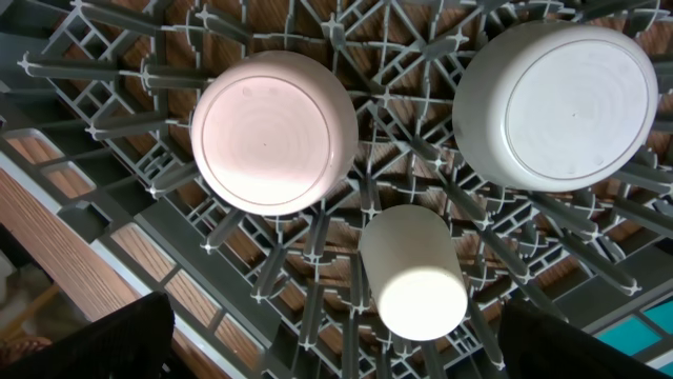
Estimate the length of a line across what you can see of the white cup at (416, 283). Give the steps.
Physical size ≈ 10.1 cm
Endpoints: (395, 206), (432, 338)
Size in pixels = sqrt((432 - 395)^2 + (338 - 206)^2) = 137 px
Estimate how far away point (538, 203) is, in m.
0.287
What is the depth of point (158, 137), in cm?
29.5
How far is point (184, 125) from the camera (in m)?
0.295
